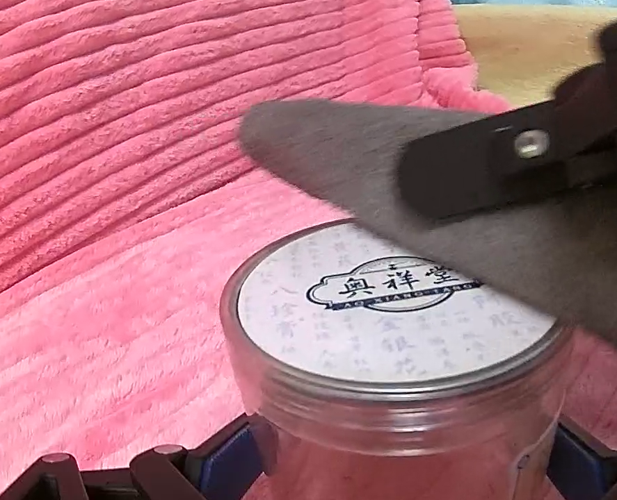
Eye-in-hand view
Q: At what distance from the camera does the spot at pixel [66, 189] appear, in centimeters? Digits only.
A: 32.5
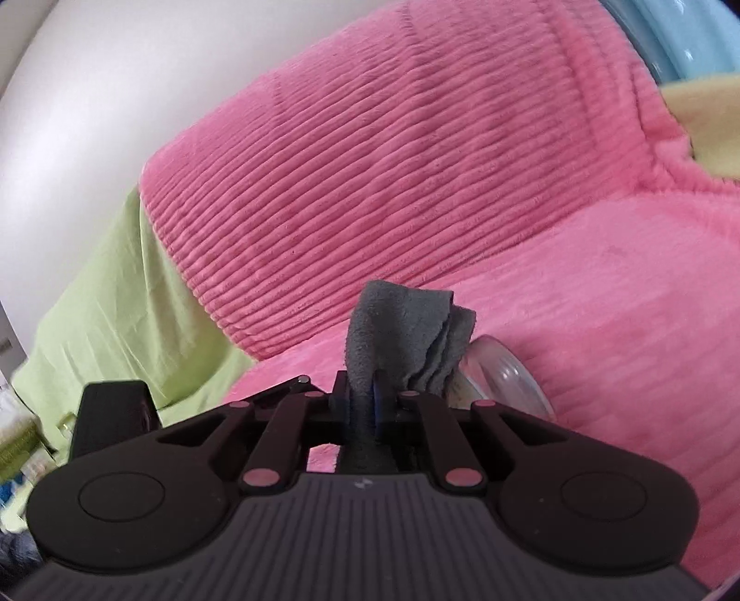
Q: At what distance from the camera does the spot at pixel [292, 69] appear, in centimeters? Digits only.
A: 41.1
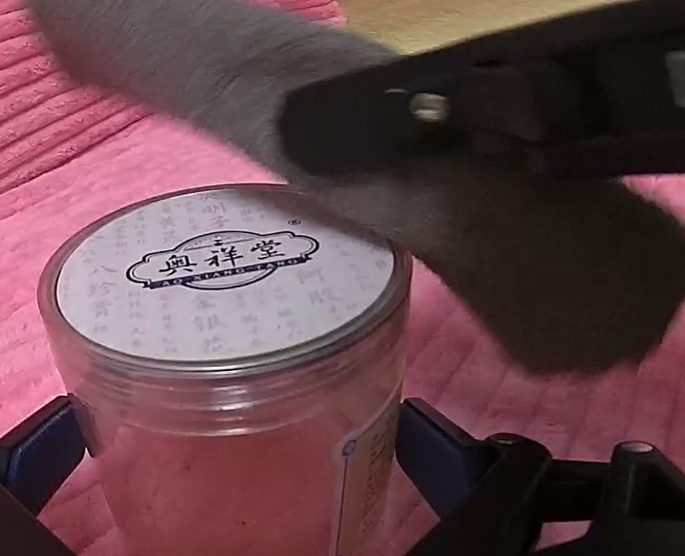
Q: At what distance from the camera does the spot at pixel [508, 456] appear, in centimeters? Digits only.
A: 10.0
